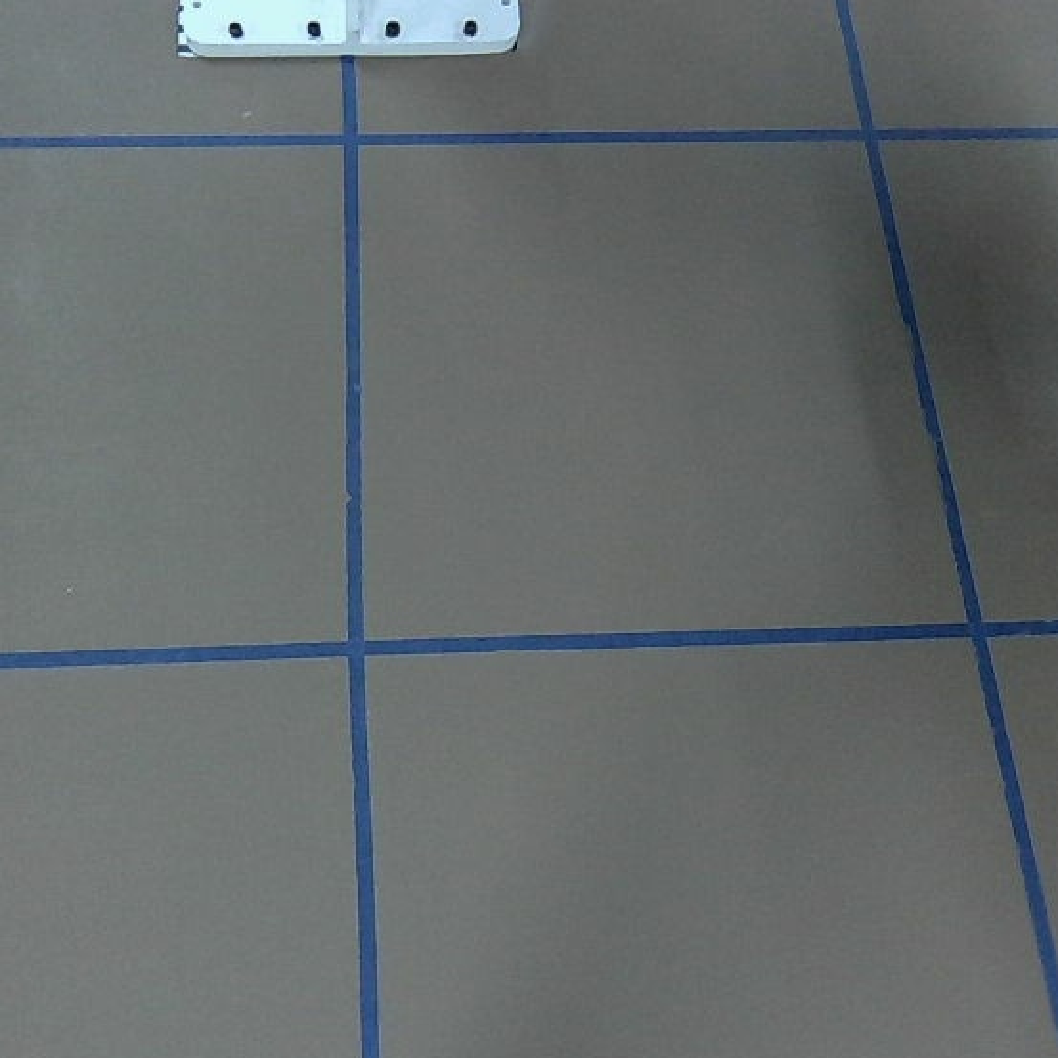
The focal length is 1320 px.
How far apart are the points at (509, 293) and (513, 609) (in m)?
0.241
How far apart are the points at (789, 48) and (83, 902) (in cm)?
82.1
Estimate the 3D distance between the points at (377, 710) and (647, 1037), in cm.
24.4
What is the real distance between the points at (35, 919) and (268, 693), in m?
0.184
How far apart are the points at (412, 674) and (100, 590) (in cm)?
20.6
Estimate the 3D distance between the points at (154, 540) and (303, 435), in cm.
12.1
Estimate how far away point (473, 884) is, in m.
0.780
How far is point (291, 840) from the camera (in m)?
0.783
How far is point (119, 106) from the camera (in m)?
1.006
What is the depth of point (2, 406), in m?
0.894
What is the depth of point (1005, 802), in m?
0.812
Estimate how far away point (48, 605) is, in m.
0.841
